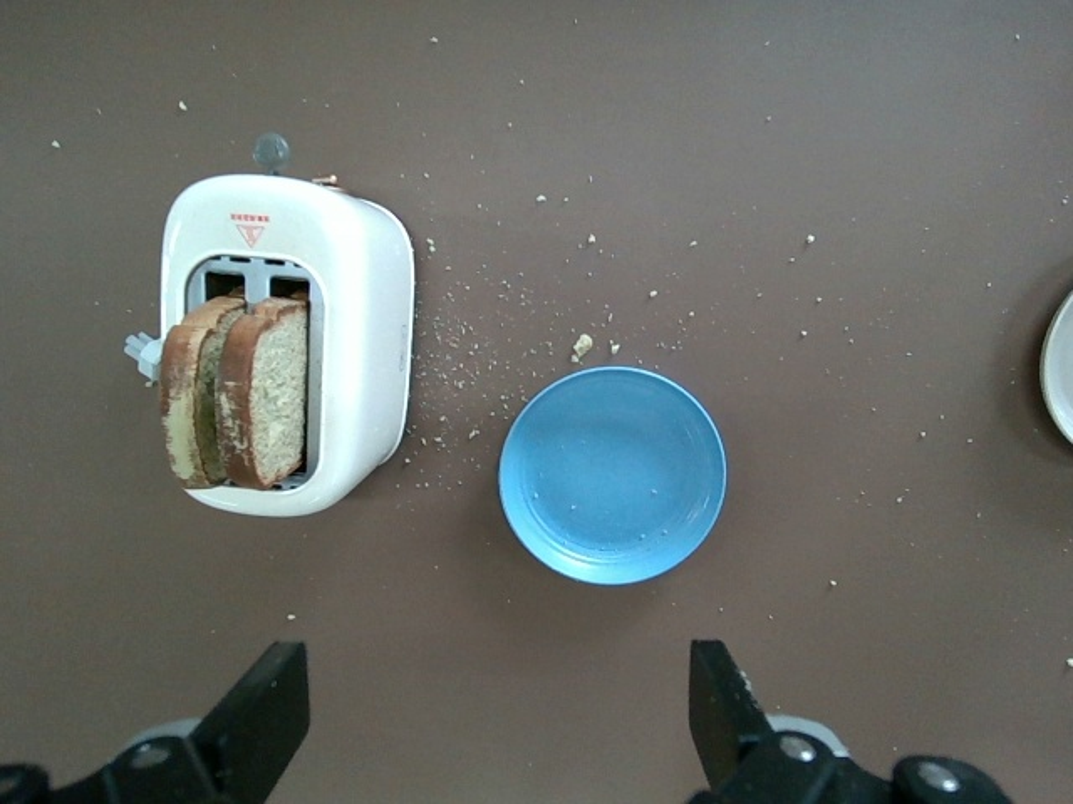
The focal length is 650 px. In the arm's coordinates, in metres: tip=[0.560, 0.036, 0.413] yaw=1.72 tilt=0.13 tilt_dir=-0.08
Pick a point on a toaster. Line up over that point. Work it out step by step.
Toaster: pixel (366, 335)
Where the gripper would land: (543, 379)
Offset right in the image ≈ -0.112 m
Offset up in the image ≈ 0.054 m
Image right, in the arm's axes = (cos(yaw), sin(yaw)) = (cos(1.72), sin(1.72)) = (-0.149, 0.989)
Image up, in the arm's axes = (-sin(yaw), cos(yaw)) = (-0.989, -0.149)
Move = offset right · image right + offset up · image up = -0.112 · (-0.149, 0.989) + 0.054 · (-0.989, -0.149) = (-0.037, -0.119) m
New position = tip + move = (0.560, 0.036) + (-0.037, -0.119) = (0.523, -0.083) m
Distance to move = √((-0.037)² + (-0.119)²) = 0.125 m
Lined up before the move (within 0.02 m)? 0.125 ≥ 0.02, so no
